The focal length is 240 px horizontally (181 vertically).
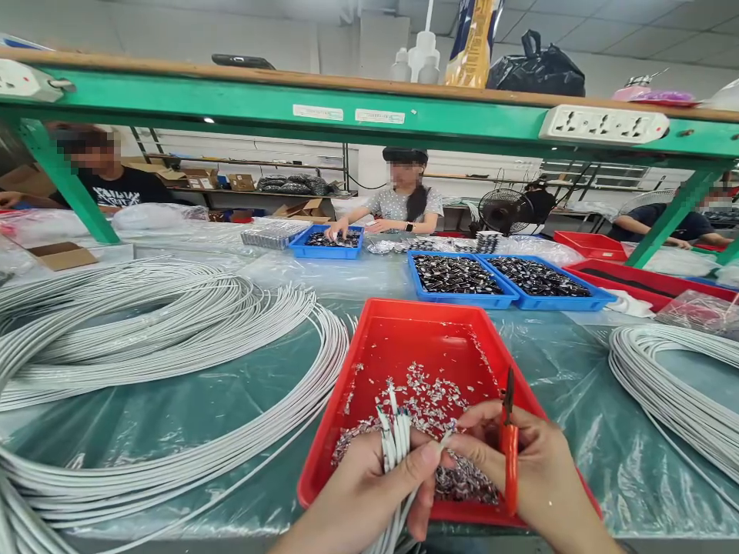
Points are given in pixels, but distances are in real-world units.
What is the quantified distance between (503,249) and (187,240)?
1.24 metres

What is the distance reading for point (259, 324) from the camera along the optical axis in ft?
1.65

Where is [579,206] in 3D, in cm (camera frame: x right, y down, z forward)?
(262.5, -116.1, 271.1)

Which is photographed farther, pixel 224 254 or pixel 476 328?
pixel 224 254

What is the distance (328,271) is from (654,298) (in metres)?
0.93

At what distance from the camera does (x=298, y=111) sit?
14.58 inches

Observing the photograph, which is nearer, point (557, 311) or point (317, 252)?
point (557, 311)

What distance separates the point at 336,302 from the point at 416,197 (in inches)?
35.34

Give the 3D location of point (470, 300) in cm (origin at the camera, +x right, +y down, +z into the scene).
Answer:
(24.5, 7.6, 55.6)

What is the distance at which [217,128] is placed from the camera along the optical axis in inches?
26.38

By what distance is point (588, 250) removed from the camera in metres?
0.98

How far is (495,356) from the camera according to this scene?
0.37m

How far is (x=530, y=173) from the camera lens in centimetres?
268.9

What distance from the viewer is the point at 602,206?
101.24 inches

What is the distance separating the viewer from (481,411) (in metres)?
0.18

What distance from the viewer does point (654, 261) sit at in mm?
832

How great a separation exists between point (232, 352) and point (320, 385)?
174 mm

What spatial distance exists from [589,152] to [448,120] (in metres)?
0.41

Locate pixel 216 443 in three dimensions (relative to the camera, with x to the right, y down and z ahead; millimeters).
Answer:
(-165, 242, 285)

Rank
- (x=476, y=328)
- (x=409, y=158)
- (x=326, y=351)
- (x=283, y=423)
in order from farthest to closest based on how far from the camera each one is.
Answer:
1. (x=409, y=158)
2. (x=476, y=328)
3. (x=326, y=351)
4. (x=283, y=423)

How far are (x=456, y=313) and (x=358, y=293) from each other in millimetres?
260

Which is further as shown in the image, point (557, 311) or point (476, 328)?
point (557, 311)

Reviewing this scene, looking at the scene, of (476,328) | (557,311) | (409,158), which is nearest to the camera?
(476,328)
